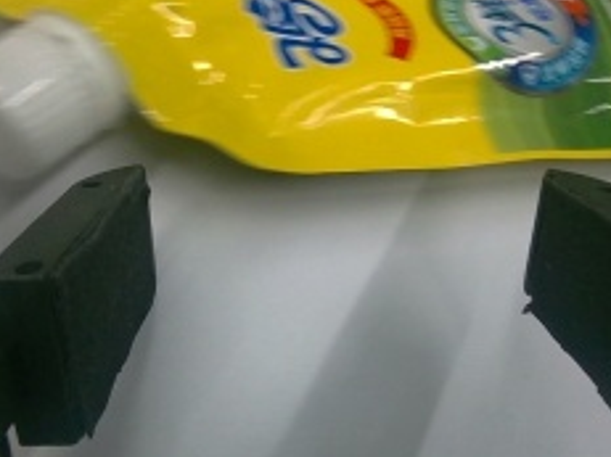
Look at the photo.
Checking: how far is point (x=294, y=339) from point (x=525, y=392) (millimetres)? No need to be exact.
49 mm
From the camera, how far is point (x=538, y=99) (millimetres)? No need to be exact.
134 mm
What's the distance from my viewpoint to point (x=247, y=283) (millimetres)? No need to be exact.
108 mm
How far back from the lens is point (x=294, y=339) (millimetres)? No need to be exact.
106 mm
